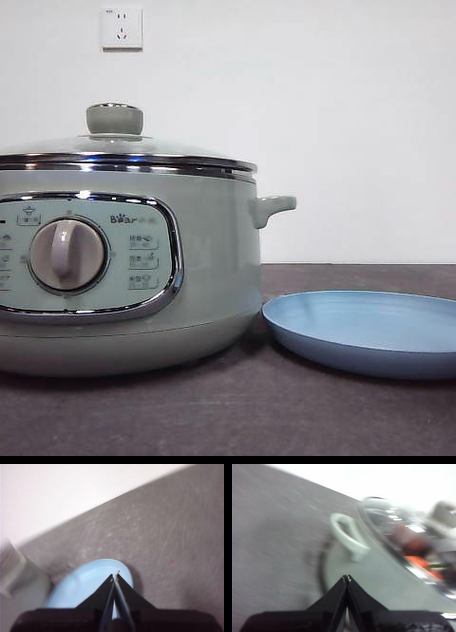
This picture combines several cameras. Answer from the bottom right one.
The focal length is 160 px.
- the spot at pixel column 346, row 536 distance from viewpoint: 183 mm
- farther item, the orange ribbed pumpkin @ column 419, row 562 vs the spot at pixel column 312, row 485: The spot at pixel column 312, row 485
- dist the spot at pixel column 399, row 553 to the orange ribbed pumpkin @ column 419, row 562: 103 mm
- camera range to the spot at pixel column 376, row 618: 54 mm
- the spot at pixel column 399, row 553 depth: 177 mm
